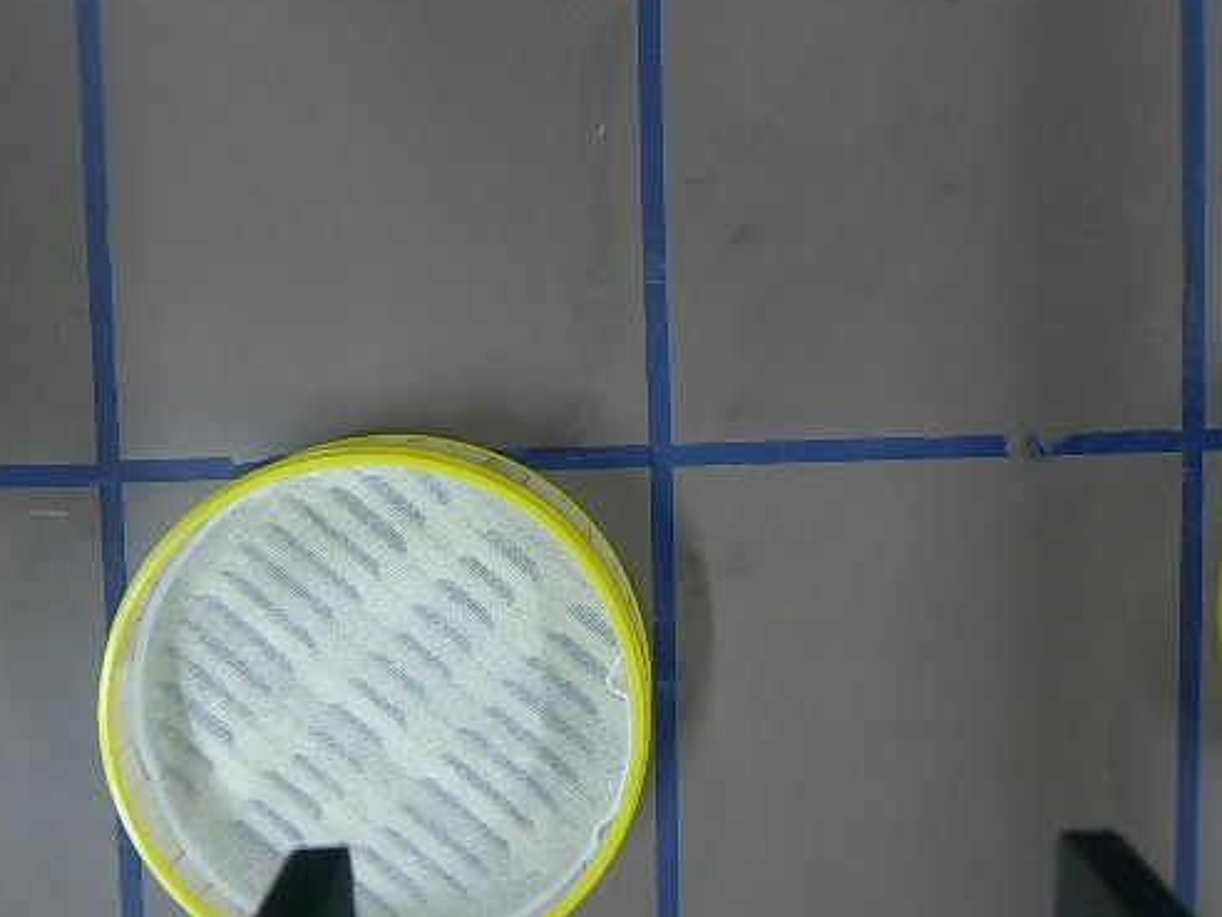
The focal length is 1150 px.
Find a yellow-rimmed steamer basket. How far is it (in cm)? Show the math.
Position in the image: (376, 707)
Opposite edges: (116, 621), (642, 787)
Span in pixels = √((642 − 116)² + (787 − 621)²) = 552 px
True span ≈ 22.0 cm
Depth = focal length × true span / span in pixels = 1150 × 22.0 / 552 = 45.8 cm
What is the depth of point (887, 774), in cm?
52.4
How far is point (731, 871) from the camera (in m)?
0.53
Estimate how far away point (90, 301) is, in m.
0.51
